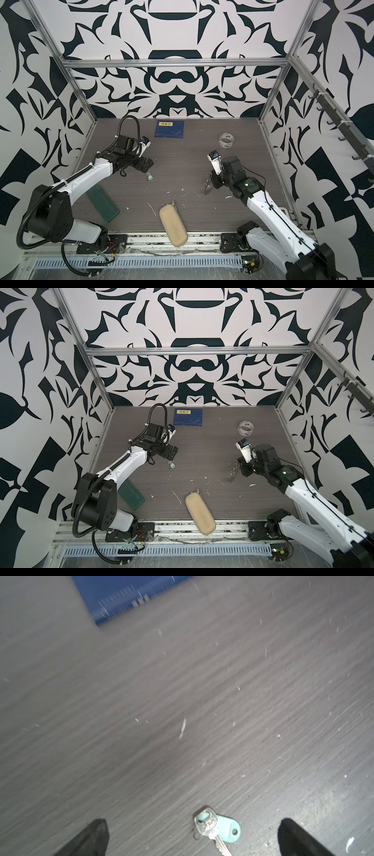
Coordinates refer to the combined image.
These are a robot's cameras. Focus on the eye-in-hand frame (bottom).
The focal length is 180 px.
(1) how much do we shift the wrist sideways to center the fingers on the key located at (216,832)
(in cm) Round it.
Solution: Right: 3 centimetres.
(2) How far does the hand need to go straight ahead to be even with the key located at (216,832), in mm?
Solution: 64 millimetres.
